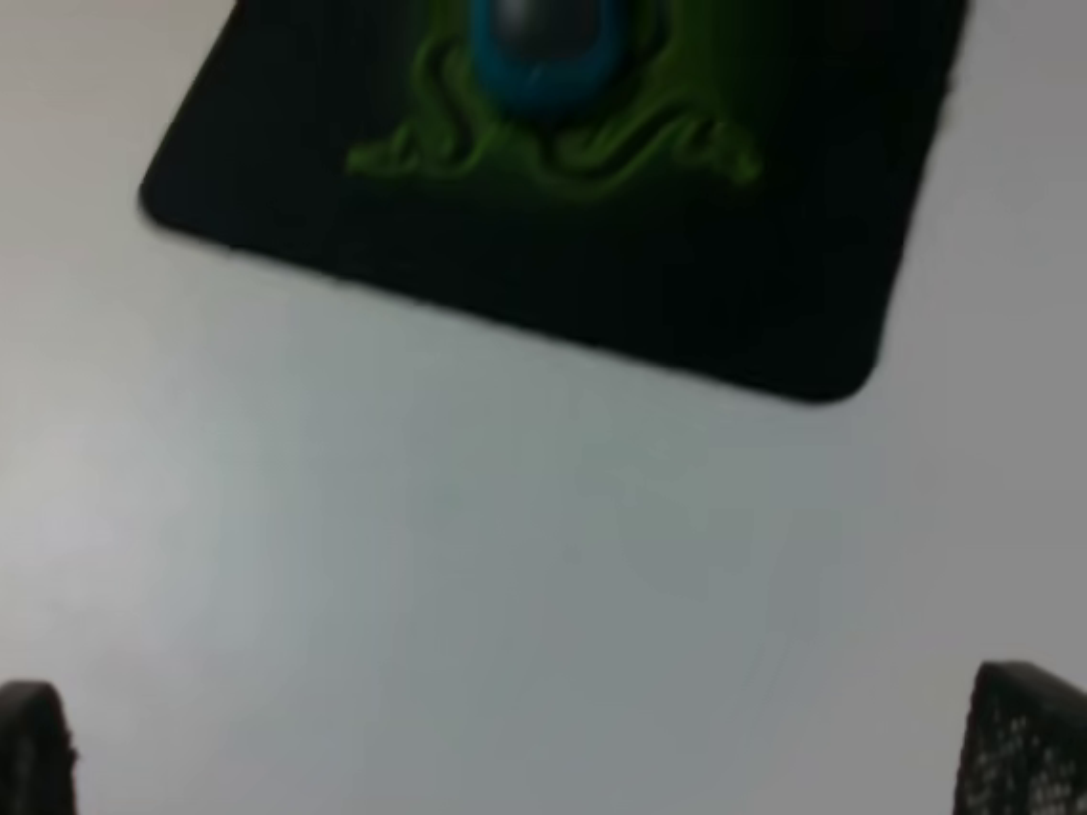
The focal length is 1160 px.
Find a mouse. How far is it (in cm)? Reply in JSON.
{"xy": [544, 56], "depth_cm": 42.0}
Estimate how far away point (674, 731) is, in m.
0.357
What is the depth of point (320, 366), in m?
0.416
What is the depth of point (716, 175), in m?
0.428
